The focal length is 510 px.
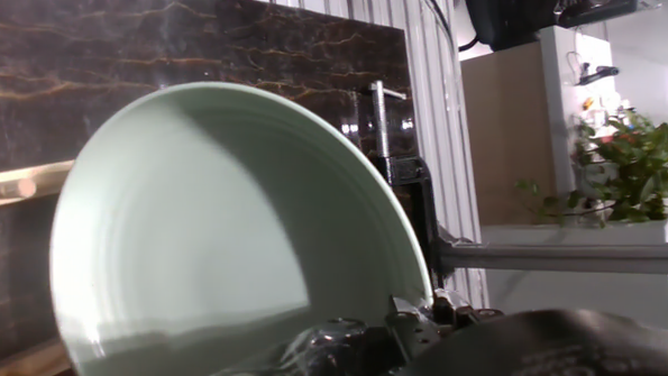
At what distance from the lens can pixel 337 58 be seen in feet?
1.980

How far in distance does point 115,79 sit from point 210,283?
0.229 meters

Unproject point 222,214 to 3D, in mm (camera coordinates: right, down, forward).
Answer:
(-51, 12, 234)

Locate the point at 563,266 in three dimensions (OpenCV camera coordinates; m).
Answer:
(0.286, 0.098, 0.635)

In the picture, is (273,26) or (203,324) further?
(273,26)

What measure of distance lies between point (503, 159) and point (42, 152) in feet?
6.211

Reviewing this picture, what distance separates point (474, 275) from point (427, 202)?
215 mm

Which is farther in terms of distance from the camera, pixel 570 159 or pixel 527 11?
pixel 527 11

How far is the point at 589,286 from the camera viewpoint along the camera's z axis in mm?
1793

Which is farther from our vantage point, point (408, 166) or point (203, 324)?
point (408, 166)

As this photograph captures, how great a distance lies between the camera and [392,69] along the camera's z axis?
694 millimetres

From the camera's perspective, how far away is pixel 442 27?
82.3 cm

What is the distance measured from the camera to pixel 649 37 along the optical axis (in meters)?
3.722

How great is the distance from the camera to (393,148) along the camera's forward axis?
679 mm

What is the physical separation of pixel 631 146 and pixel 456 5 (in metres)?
0.998

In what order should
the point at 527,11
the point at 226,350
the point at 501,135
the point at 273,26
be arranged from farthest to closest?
1. the point at 527,11
2. the point at 501,135
3. the point at 273,26
4. the point at 226,350

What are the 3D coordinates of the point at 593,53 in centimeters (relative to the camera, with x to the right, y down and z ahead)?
(110.4, -57.3, 217.0)

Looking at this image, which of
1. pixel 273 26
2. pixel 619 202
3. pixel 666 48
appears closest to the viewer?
pixel 273 26

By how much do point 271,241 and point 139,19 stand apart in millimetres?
271

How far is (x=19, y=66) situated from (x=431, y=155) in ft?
1.830

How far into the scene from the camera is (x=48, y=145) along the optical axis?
0.353 meters

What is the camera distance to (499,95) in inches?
79.57

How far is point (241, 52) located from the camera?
0.491 m
